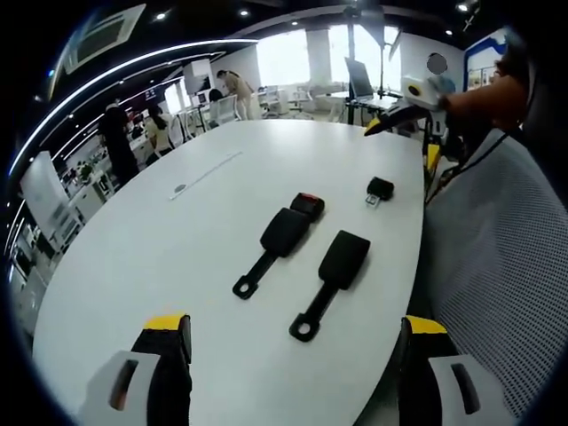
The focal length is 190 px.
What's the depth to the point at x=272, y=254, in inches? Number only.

10.6

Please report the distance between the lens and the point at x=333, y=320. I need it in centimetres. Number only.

19.9

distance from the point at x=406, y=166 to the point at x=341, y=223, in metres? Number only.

0.313

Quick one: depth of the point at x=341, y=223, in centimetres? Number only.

30.8

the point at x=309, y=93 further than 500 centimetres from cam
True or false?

False.

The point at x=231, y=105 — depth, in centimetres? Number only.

228.3

